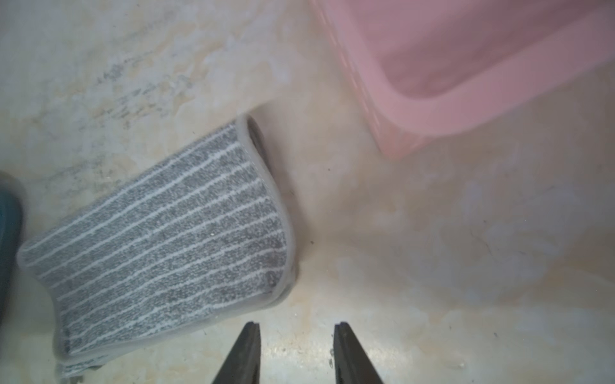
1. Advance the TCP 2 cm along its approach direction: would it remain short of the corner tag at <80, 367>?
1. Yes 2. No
1
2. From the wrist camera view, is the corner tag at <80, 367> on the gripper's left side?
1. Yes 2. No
1
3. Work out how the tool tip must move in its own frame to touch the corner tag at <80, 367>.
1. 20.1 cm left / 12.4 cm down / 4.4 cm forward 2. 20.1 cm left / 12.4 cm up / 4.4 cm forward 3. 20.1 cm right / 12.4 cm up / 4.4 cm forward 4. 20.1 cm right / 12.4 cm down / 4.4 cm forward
1
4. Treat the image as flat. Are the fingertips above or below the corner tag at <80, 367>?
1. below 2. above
2
